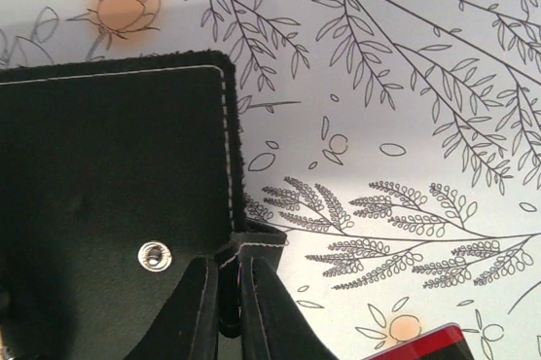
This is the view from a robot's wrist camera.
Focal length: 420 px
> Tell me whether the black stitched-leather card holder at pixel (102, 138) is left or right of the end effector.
Left.
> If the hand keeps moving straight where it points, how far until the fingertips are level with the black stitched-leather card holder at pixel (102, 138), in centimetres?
2.2 cm.
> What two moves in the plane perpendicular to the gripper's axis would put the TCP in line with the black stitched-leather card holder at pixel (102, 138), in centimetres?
3.4 cm to the left, 2.5 cm up.
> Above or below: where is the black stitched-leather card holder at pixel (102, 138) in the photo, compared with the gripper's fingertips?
Above.
